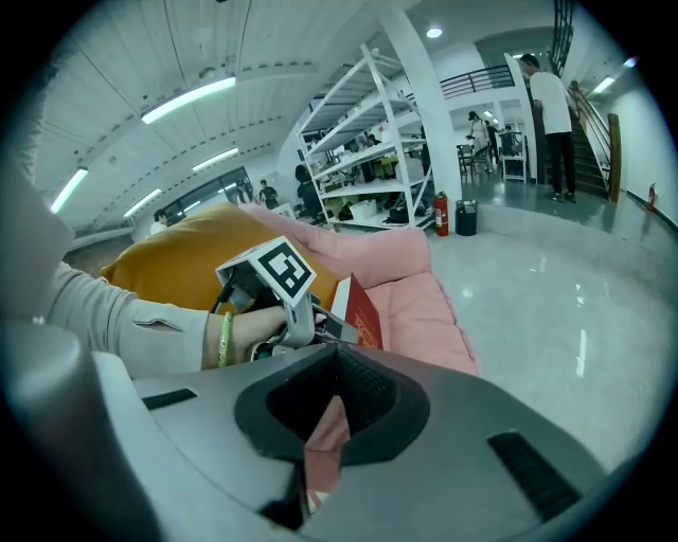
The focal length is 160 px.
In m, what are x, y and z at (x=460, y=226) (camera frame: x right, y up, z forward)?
(1.252, 0.458, 1.385)

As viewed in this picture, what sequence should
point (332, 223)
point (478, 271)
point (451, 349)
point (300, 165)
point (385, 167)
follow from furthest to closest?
point (300, 165), point (385, 167), point (332, 223), point (478, 271), point (451, 349)

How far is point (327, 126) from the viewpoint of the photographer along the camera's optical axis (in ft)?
7.197

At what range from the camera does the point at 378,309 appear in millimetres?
471

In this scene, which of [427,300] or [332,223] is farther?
[332,223]

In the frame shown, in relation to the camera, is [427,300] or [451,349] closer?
[451,349]

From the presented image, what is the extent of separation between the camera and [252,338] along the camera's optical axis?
0.127m

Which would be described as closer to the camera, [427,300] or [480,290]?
[427,300]

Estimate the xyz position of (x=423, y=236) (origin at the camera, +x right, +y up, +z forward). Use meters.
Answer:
(0.279, 0.112, 0.487)

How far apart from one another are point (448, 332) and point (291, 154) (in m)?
6.136

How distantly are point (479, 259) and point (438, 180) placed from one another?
34.93 inches

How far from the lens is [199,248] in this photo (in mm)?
244

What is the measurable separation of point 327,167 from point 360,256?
2.472m

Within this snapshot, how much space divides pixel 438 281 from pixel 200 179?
6.050 m

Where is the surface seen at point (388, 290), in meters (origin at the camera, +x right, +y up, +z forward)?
(0.161, -0.066, 0.503)

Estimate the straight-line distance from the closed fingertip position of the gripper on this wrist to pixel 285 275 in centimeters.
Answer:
7.2

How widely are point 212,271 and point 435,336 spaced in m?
0.498

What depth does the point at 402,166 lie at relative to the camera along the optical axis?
119.1 centimetres

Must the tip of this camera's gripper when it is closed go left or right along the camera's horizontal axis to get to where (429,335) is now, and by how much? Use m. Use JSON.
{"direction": "right", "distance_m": 0.231}

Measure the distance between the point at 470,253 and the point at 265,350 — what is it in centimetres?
159.9

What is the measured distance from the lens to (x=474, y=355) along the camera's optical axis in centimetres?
27.6

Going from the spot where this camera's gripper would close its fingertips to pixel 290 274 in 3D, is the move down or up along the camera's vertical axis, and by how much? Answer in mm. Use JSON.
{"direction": "up", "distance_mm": 49}

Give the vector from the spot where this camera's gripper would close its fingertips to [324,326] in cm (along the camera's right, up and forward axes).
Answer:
(-0.9, -1.3, 7.4)

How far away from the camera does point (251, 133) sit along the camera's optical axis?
292.9 cm

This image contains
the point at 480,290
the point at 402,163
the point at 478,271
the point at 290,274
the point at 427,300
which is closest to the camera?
the point at 290,274

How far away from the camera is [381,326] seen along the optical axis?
0.428 m

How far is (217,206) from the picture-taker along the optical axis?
0.343 metres
